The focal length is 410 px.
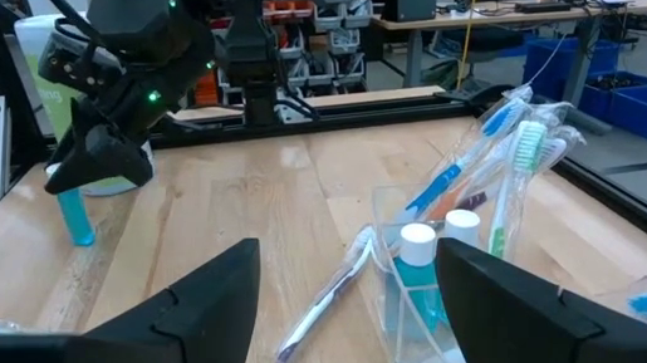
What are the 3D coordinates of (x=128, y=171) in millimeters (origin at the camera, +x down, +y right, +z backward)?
(-8, -163, -332)

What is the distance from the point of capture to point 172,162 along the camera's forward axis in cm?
59.4

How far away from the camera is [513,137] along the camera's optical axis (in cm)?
24.9

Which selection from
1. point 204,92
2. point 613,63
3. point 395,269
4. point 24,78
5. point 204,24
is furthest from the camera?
point 613,63

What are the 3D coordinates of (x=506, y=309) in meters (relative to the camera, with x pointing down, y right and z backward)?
(0.023, 0.033, -0.075)

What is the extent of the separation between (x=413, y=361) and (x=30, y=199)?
0.511 meters

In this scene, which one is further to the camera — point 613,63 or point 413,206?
point 613,63

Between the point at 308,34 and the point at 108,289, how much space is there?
2014 mm

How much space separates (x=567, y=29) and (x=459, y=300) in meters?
3.631

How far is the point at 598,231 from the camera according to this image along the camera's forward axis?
42.0cm

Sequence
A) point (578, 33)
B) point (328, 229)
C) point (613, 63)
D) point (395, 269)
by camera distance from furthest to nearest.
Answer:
point (613, 63)
point (578, 33)
point (328, 229)
point (395, 269)

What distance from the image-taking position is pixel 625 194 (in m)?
0.451

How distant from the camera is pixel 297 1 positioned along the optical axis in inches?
81.23

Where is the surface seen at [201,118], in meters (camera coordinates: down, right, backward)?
(-0.110, -0.214, -0.705)

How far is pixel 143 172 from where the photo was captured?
1.115ft

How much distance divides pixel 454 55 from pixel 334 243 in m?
2.882

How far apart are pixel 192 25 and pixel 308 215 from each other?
0.755ft

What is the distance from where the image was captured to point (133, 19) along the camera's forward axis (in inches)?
11.71

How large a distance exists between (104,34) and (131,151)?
0.091 meters

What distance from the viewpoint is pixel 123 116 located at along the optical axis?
36.3 cm

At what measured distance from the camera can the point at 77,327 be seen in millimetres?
328

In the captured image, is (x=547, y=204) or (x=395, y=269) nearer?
(x=395, y=269)

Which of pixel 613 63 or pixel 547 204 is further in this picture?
pixel 613 63
